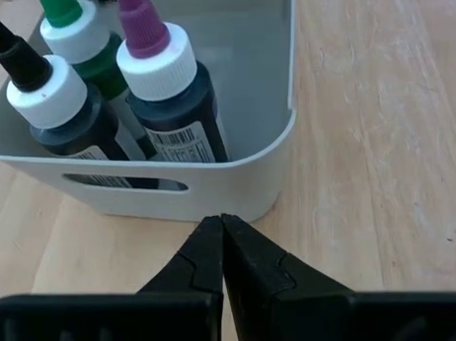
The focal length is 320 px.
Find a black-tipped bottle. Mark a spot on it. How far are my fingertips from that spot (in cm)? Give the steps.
Where the fingertips would meet: pixel (217, 223), depth ≈ 11.0 cm
Black-tipped bottle: pixel (77, 128), depth ≈ 12.9 cm
Forward = object depth - fingertip depth = 12.9 - 11.0 = 1.9 cm
Right of the fingertips ≈ -5.5 cm
Down from the fingertips ≈ -3.5 cm
Straight-line distance = sqrt(forward^2 + right^2 + down^2) = sqrt(1.9^2 + (-5.5)^2 + (-3.5)^2) = 6.8 cm
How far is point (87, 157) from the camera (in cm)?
13.7
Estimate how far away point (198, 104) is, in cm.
12.2
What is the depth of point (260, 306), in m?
0.065
